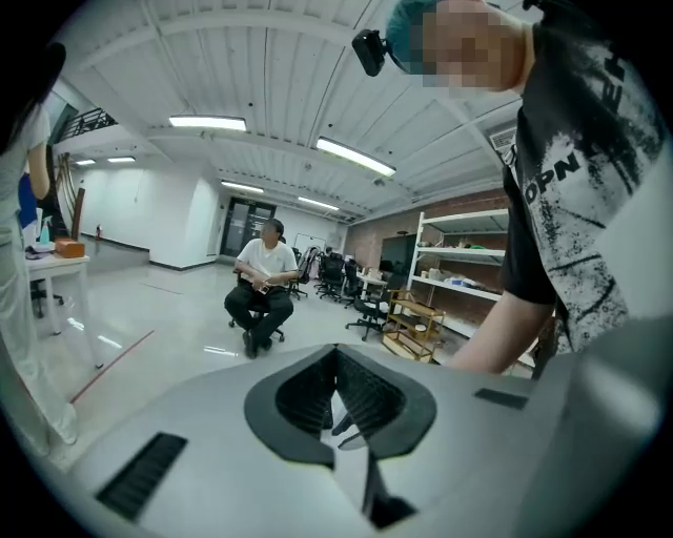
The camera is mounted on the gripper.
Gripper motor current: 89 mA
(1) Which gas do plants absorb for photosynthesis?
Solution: Carbon dioxide
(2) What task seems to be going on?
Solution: Handling or testing a gripper
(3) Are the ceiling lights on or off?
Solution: The ceiling lights are on.
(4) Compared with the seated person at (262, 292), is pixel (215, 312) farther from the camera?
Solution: yes
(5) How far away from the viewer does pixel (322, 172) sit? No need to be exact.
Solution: around 3.3 m
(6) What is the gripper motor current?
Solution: The gripper motor current is 89 mA.
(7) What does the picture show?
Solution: A fisheye view past a gripper's dark jaws shows a bright workshop-like room with people, office chairs and white shelves.
